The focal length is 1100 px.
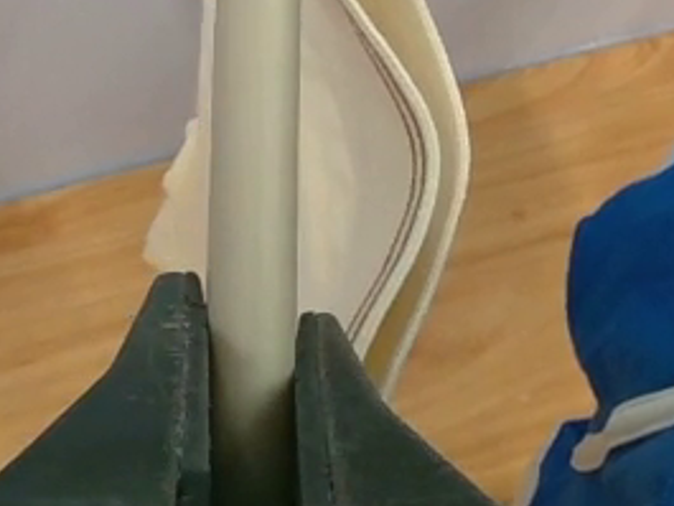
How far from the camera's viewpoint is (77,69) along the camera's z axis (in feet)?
1.834

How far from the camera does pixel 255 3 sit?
4.97 inches

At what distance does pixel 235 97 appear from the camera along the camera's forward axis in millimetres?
125

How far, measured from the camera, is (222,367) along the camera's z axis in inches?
4.63

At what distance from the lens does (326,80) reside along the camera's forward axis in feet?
0.561

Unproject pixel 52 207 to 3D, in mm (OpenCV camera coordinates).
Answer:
(-169, -27, 640)

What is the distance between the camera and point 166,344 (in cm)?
11.4

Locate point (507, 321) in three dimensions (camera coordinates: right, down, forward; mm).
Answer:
(95, 38, 633)

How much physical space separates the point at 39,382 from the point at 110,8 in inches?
8.16

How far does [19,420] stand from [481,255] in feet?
0.909

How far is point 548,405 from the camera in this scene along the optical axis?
2.011 ft

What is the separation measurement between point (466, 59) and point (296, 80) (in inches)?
22.35

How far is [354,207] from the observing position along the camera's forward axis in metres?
0.172

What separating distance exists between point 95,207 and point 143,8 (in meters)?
0.150

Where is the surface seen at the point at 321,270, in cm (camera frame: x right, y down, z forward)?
(-0.3, 0.3, 17.0)

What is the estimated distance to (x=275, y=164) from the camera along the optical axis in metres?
0.124

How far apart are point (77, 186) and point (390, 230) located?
504 millimetres
